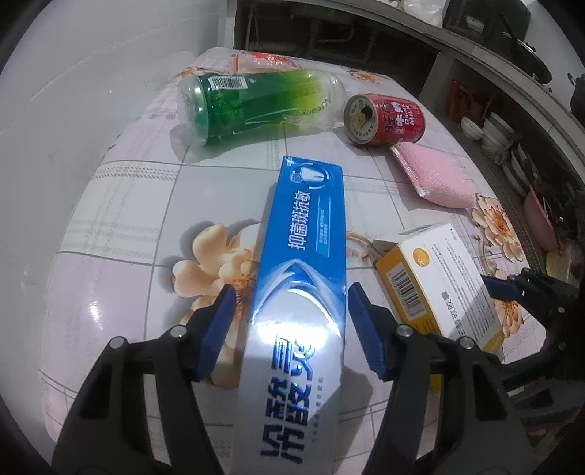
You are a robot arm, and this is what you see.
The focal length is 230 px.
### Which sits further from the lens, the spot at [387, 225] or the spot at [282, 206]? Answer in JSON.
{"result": "spot at [387, 225]"}

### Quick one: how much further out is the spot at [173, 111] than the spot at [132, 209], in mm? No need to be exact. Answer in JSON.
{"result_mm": 75}

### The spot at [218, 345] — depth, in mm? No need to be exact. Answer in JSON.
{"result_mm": 84}

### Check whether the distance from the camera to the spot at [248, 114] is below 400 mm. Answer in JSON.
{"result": true}

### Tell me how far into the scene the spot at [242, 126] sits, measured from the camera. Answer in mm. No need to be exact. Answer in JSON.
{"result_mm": 185}

